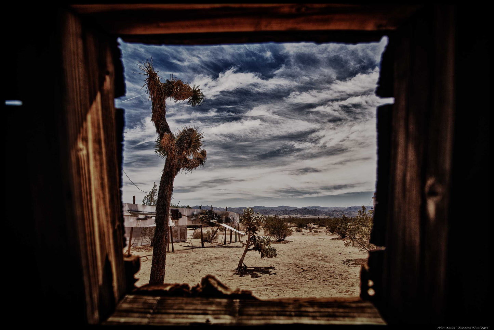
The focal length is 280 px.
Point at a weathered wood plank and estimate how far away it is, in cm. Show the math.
Location: (242, 18)
Opposite edges: (76, 11), (419, 6)
Apparent size = √((419 - 76)² + (11 - 6)²) = 343 px
Physical size ≈ 70.0 cm
Distance = focal length × physical size / apparent size = 280 × 70.0 / 343 = 57.1 cm
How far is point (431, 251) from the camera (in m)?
0.54
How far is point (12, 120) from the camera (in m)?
0.57
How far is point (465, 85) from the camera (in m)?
0.55
